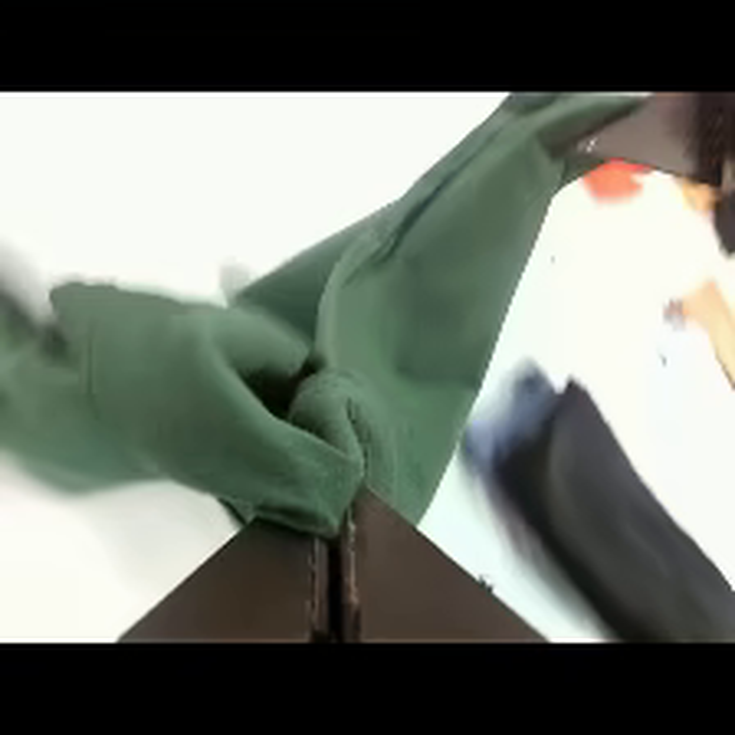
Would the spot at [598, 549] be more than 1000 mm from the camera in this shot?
no
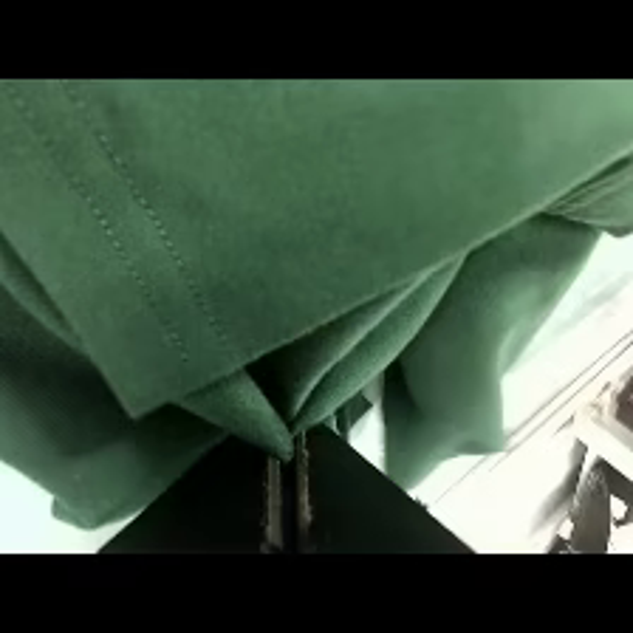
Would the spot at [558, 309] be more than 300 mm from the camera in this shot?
yes
